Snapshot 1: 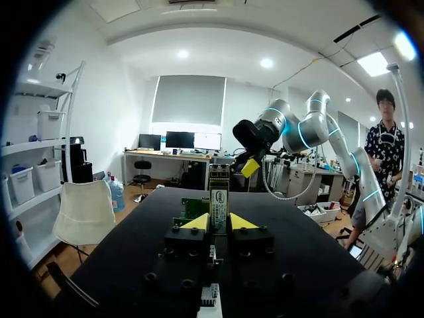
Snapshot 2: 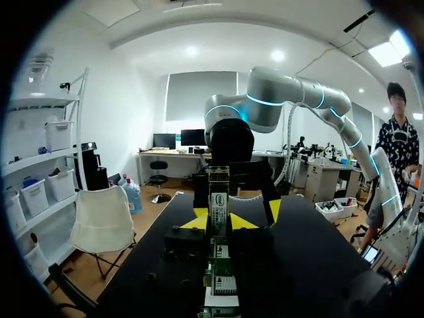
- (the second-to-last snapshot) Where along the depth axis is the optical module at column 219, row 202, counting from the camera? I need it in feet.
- 0.4 feet.
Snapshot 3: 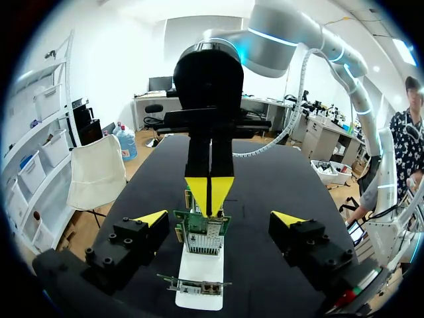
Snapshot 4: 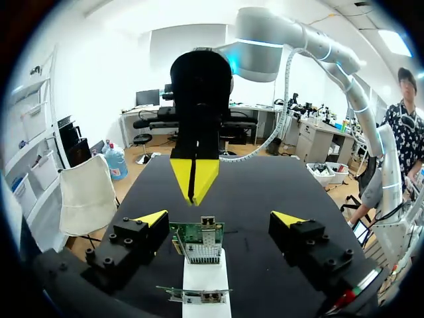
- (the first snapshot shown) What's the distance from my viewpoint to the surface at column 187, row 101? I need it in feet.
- 9.4 feet.
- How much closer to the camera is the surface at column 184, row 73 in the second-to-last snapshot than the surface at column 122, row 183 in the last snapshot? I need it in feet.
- 4.6 feet.
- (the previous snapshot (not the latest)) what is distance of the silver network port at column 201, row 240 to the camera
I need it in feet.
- 0.6 feet.
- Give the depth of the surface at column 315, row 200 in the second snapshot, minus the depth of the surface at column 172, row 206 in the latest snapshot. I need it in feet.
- 4.0 feet.
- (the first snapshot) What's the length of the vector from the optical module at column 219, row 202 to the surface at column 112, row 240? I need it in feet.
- 1.1 feet.
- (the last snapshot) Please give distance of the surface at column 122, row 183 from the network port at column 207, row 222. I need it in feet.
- 6.1 feet.
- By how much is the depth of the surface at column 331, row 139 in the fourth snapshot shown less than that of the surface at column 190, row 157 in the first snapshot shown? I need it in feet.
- 3.1 feet.
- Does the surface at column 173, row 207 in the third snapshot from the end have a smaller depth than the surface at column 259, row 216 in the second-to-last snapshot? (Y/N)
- N.
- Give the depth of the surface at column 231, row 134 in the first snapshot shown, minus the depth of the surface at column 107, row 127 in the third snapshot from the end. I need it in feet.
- 4.5 feet.
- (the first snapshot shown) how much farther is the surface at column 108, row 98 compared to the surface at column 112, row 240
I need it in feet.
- 4.7 feet.
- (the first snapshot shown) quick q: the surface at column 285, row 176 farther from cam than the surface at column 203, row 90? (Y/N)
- N.
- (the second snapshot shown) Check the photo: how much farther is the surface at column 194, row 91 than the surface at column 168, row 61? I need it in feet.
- 2.2 feet.
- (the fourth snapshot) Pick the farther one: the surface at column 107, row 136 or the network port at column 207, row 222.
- The surface at column 107, row 136.
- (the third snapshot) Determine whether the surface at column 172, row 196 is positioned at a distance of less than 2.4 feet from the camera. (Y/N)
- Y.
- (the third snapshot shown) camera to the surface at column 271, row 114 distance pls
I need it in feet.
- 8.5 feet.
